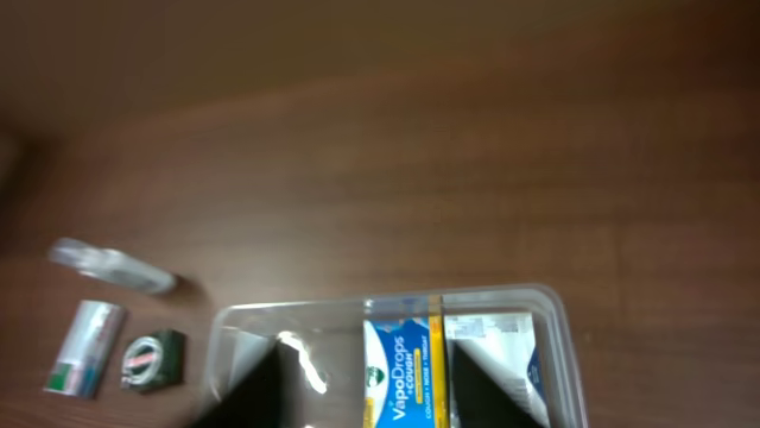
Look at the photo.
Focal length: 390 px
Along the approach axis only, how far from the fingertips to the container at (321, 325)?
(1) 7.4 inches
(2) 15.4 inches
(3) 10.7 inches
(4) 22.1 inches
Answer:
(3)
For the next grasp on the container at (321, 325), shift left or shift right?
(1) left
(2) right
Answer:
(1)
